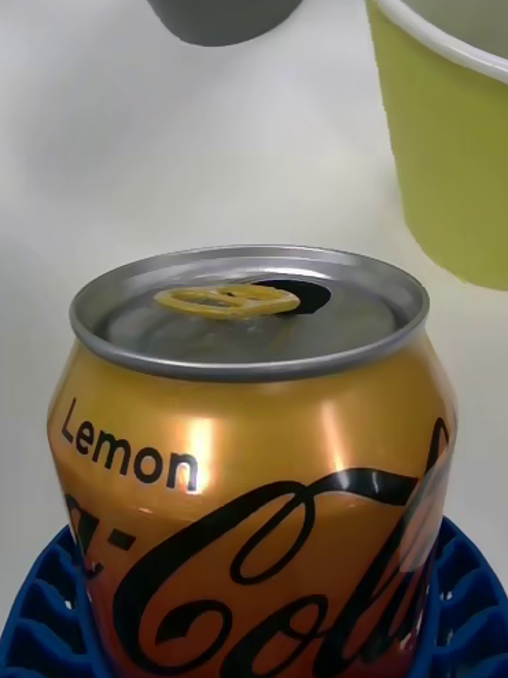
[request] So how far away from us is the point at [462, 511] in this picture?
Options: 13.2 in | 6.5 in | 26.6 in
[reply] 13.2 in
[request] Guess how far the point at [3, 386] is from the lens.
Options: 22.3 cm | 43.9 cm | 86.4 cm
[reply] 43.9 cm
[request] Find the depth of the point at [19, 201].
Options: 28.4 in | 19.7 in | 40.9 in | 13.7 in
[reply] 19.7 in
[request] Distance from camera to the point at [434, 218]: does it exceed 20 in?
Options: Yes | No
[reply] No
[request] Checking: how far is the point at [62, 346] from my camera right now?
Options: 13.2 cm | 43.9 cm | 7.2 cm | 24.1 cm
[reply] 43.9 cm
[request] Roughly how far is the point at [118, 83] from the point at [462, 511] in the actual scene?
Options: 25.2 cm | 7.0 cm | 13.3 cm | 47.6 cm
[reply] 47.6 cm
